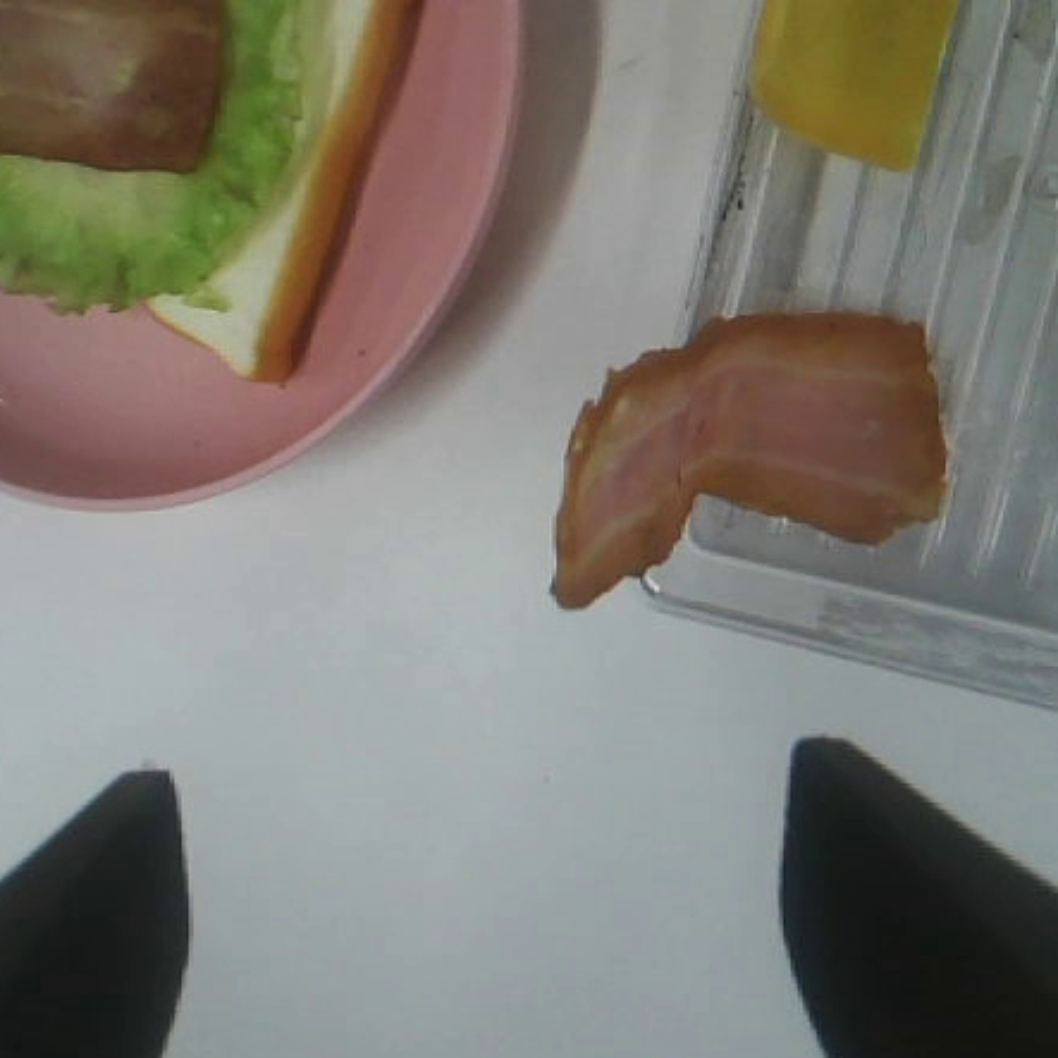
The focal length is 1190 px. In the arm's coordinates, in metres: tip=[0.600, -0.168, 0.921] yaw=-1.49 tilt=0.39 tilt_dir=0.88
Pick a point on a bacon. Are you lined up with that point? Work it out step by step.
Bacon: at (87, 82)
Spot straight below the gripper: (651, 598)
Gap right in the picture ≈ -0.131 m
Gap up in the picture ≈ 0.120 m
Picture right, in the arm's axes = (cos(yaw), sin(yaw)) = (cos(-1.49), sin(-1.49)) = (0.081, -0.997)
Picture up, in the arm's axes = (-sin(yaw), cos(yaw)) = (0.997, 0.081)
Move = gap right × picture right + gap up × picture up = -0.131 × (0.081, -0.997) + 0.120 × (0.997, 0.081) = (0.109, 0.140) m
Target = tip + move = (0.600, -0.168) + (0.109, 0.140) = (0.709, -0.028) m
Length of the move = √(0.109² + 0.140²) = 0.177 m
Lined up (within 0.02 m)? 0.177 ≥ 0.02, so no
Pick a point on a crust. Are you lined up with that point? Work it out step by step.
Crust: at (347, 142)
Spot straight below the gripper: (651, 598)
Gap right in the picture ≈ -0.071 m
Gap up in the picture ≈ 0.106 m
Picture right, in the arm's axes = (cos(yaw), sin(yaw)) = (cos(-1.49), sin(-1.49)) = (0.081, -0.997)
Picture up, in the arm's axes = (-sin(yaw), cos(yaw)) = (0.997, 0.081)
Move = gap right × picture right + gap up × picture up = -0.071 × (0.081, -0.997) + 0.106 × (0.997, 0.081) = (0.100, 0.079) m
Target = tip + move = (0.600, -0.168) + (0.100, 0.079) = (0.700, -0.089) m
Length of the move = √(0.100² + 0.079²) = 0.127 m
Lined up (within 0.02 m)? 0.127 ≥ 0.02, so no
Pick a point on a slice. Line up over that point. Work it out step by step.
Slice: at (251, 311)
Spot straight below the gripper: (651, 598)
Gap right in the picture ≈ -0.092 m
Gap up in the picture ≈ 0.067 m
Picture right, in the arm's axes = (cos(yaw), sin(yaw)) = (cos(-1.49), sin(-1.49)) = (0.081, -0.997)
Picture up, in the arm's axes = (-sin(yaw), cos(yaw)) = (0.997, 0.081)
Move = gap right × picture right + gap up × picture up = -0.092 × (0.081, -0.997) + 0.067 × (0.997, 0.081) = (0.059, 0.097) m
Target = tip + move = (0.600, -0.168) + (0.059, 0.097) = (0.659, -0.071) m
Length of the move = √(0.059² + 0.097²) = 0.114 m
Lined up before moving (within 0.02 m)? 0.114 ≥ 0.02, so no
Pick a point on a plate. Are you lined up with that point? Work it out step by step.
Plate: at (96, 407)
Spot straight below the gripper: (651, 598)
Gap right in the picture ≈ -0.144 m
Gap up in the picture ≈ 0.045 m
Picture right, in the arm's axes = (cos(yaw), sin(yaw)) = (cos(-1.49), sin(-1.49)) = (0.081, -0.997)
Picture up, in the arm's axes = (-sin(yaw), cos(yaw)) = (0.997, 0.081)
Move = gap right × picture right + gap up × picture up = -0.144 × (0.081, -0.997) + 0.045 × (0.997, 0.081) = (0.033, 0.147) m
Target = tip + move = (0.600, -0.168) + (0.033, 0.147) = (0.633, -0.021) m
Length of the move = √(0.033² + 0.147²) = 0.151 m
Lined up (within 0.02 m)? 0.151 ≥ 0.02, so no
